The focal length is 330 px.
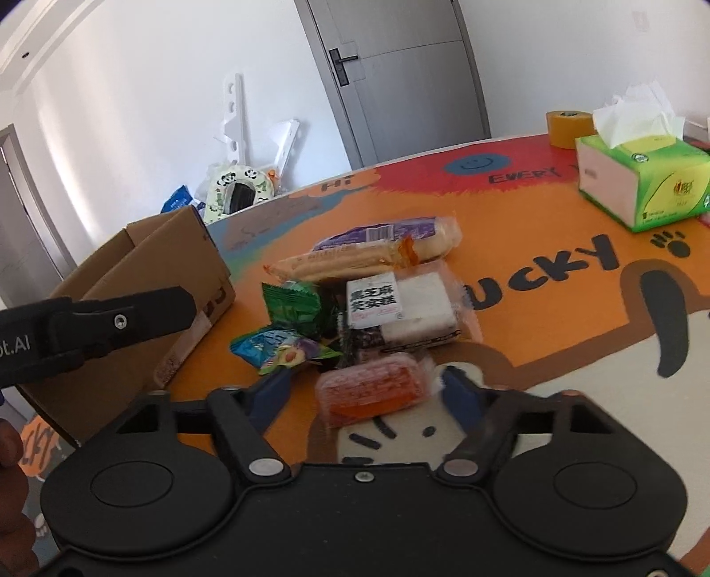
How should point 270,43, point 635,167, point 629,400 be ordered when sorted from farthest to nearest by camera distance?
point 270,43 > point 635,167 > point 629,400

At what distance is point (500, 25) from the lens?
101.1 cm

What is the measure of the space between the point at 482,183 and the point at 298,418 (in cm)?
32.4

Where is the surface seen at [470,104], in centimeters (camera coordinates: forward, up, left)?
(166.4, 111.6, -62.2)

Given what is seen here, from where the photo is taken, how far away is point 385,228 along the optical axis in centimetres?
25.9

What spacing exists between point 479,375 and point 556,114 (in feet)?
1.515

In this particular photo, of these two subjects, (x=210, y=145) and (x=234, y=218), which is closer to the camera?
(x=234, y=218)

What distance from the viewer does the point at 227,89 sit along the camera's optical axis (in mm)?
1549

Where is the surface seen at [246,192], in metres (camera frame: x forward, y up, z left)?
(1.667, 0.545, 0.640)

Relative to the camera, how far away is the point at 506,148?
447mm

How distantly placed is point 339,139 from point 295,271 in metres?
1.784

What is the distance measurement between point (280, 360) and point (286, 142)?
1769 millimetres

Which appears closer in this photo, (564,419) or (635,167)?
(564,419)

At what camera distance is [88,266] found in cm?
26.7

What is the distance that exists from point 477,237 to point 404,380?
6.52 inches

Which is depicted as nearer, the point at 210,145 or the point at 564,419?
the point at 564,419

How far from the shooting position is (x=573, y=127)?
372mm

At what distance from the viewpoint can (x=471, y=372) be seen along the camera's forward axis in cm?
16.6

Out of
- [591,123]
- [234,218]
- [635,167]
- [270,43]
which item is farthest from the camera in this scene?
[270,43]

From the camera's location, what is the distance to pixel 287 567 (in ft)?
0.111

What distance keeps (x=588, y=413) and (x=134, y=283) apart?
0.843 feet

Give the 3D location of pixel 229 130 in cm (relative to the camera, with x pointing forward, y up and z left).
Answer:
(160.8, 91.8, 76.5)

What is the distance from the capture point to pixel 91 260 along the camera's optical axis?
271 mm
